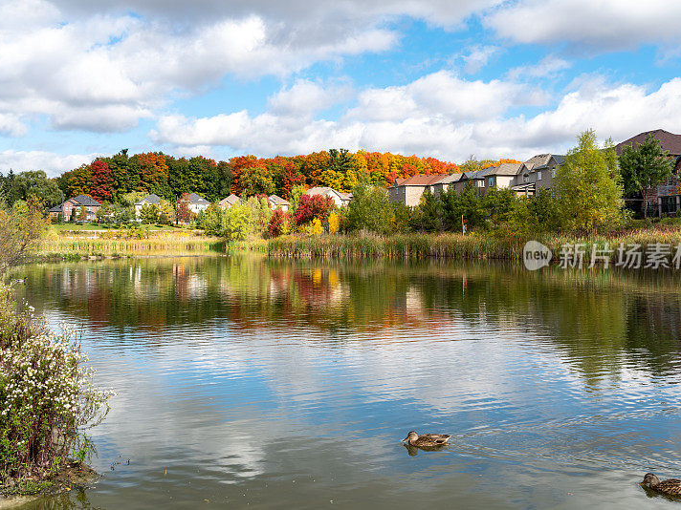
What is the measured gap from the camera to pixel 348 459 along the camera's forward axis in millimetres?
8820

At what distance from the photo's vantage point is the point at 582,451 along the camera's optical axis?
901 cm

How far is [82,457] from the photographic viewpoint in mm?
8496

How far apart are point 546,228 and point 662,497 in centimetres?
5603

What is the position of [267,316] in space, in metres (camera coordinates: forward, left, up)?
(23.42, 2.79, -2.36)

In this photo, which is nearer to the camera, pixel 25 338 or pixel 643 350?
pixel 25 338

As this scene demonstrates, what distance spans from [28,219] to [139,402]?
36.2 metres

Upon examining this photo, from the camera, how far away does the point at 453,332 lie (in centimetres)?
1948

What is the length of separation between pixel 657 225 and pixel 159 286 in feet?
173

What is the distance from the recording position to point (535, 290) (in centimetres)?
3118

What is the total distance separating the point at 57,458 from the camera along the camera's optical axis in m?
7.84

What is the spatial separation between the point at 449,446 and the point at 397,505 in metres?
2.10

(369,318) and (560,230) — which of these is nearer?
(369,318)

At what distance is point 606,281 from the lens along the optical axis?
35.8 m

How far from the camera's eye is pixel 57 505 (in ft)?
24.6

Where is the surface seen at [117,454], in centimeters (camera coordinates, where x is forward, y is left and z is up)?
(912, 331, -295)

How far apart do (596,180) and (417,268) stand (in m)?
22.9

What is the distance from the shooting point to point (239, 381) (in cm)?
1336

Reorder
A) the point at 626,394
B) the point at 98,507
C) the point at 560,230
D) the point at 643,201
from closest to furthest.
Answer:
the point at 98,507
the point at 626,394
the point at 560,230
the point at 643,201

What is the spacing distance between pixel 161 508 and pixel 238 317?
51.9 ft

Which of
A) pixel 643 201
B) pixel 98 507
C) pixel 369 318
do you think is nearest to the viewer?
pixel 98 507

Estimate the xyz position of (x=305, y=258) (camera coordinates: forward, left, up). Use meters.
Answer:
(69.16, 3.93, -0.38)

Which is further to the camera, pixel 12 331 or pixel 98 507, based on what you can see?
pixel 12 331
